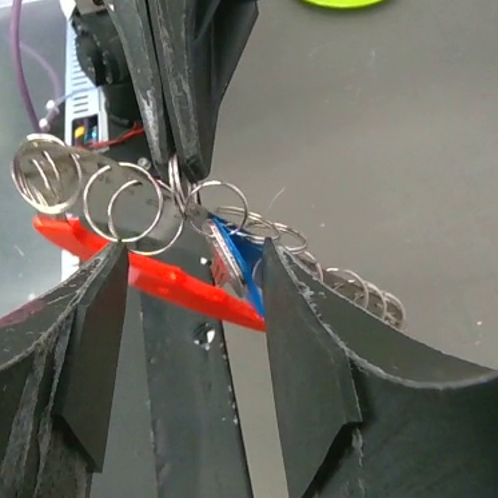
If we keep only the pixel columns to the right of the red handle located at (162, 281)'s center, is the coil located at (62, 178)'s center kept?
=> no
Treating the image as a 2D array with row 0 at the bottom, is the red handle located at (162, 281) in a higher-numbered row than the coil located at (62, 178)?
=> no
An arrow drawn on the photo from the red handle located at (162, 281) to the coil located at (62, 178) points which way horizontally, right or left?
=> left
